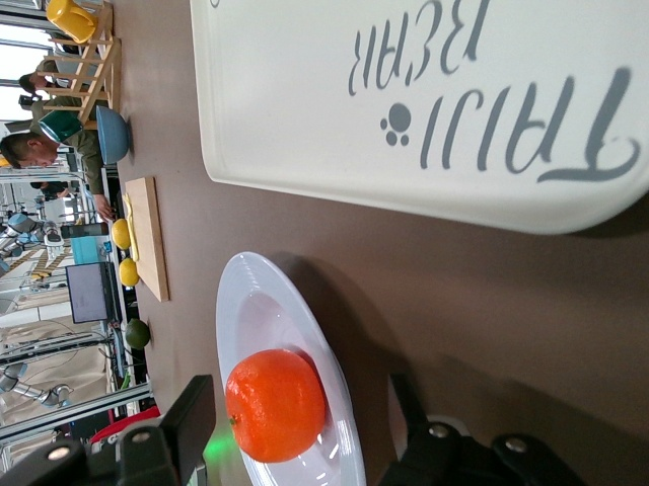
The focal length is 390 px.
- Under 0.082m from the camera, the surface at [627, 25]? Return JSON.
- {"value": false}
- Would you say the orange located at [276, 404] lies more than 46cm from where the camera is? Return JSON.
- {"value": false}
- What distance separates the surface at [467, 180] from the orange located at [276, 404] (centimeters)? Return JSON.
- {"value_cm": 17.3}
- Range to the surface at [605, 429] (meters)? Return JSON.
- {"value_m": 0.125}
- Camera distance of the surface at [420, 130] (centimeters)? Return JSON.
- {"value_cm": 16.9}
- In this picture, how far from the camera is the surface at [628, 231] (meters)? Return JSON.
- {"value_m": 0.112}
